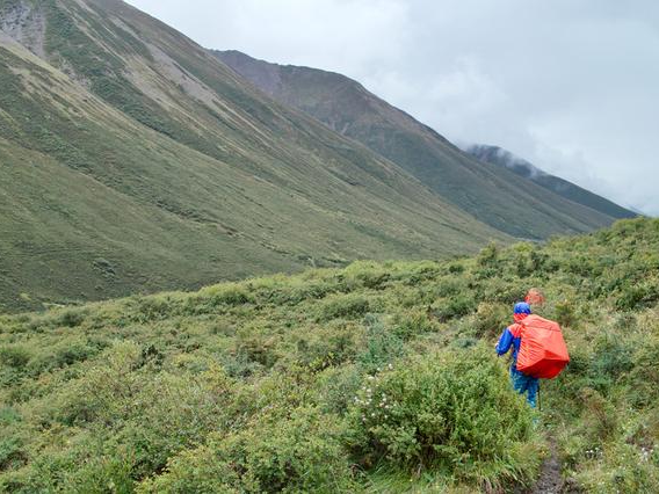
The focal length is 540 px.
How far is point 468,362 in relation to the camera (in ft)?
19.9

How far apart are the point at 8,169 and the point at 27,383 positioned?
73450 millimetres

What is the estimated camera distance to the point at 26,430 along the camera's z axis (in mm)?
11189

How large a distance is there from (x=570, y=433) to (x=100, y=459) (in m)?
5.26

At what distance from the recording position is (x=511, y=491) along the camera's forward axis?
5.02 meters

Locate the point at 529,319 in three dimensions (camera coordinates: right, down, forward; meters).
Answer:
(2.70, 0.98, 7.31)

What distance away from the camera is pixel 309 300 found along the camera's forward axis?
88.1 ft

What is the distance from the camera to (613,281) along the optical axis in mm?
13867

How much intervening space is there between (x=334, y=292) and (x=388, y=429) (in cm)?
2273

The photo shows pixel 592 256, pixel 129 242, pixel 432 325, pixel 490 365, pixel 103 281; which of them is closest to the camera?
pixel 490 365

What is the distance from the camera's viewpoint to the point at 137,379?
8641mm

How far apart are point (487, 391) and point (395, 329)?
26.6ft

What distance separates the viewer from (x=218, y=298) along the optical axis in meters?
31.5

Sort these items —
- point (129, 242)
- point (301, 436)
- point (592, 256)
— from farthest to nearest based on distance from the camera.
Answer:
point (129, 242), point (592, 256), point (301, 436)

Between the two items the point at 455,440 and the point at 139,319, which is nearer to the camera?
the point at 455,440

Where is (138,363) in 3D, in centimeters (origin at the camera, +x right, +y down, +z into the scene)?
(-546, 334, 1550)

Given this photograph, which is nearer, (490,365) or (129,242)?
(490,365)

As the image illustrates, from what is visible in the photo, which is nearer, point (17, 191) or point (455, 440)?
point (455, 440)

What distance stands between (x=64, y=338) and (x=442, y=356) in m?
25.3

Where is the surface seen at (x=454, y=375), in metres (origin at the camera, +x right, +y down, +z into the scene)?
(1.32, 1.36, 5.73)

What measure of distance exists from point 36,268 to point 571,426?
6817 centimetres

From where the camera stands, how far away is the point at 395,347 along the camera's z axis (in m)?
9.08

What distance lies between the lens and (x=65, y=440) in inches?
357
